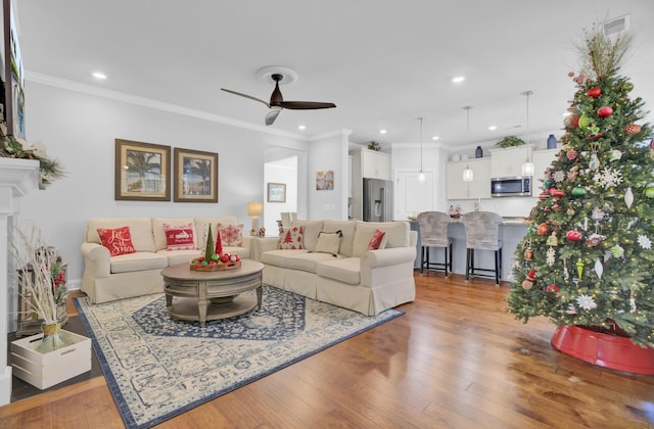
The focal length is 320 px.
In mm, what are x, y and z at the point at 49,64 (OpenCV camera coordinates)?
(-3052, -1647, 3553)

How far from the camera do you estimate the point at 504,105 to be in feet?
15.9

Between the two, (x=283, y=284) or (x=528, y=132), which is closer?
(x=283, y=284)

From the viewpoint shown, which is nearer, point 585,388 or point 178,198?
point 585,388

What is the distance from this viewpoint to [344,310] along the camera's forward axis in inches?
130

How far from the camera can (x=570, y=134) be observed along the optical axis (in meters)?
2.34

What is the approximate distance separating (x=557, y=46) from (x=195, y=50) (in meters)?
3.52

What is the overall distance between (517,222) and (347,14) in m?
3.53

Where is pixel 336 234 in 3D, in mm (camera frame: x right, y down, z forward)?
(127, 260, 4219)

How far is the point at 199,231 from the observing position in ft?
15.9

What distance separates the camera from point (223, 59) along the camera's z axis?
342 cm

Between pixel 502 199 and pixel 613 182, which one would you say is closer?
pixel 613 182

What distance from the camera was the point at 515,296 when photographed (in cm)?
252

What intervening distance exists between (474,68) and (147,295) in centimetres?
459

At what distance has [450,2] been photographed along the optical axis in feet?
8.10

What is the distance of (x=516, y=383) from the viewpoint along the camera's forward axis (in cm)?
194

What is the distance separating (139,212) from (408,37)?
4.16 meters

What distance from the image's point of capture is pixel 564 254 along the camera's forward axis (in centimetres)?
221

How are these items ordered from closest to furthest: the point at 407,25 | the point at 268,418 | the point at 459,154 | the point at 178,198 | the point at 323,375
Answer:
the point at 268,418
the point at 323,375
the point at 407,25
the point at 178,198
the point at 459,154

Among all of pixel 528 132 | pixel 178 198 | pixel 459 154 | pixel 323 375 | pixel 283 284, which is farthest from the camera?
pixel 459 154

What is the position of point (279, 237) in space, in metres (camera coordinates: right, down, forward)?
(-0.70, 0.34, 4.74)

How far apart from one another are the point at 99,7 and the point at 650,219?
4190mm

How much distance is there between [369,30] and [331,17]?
383mm
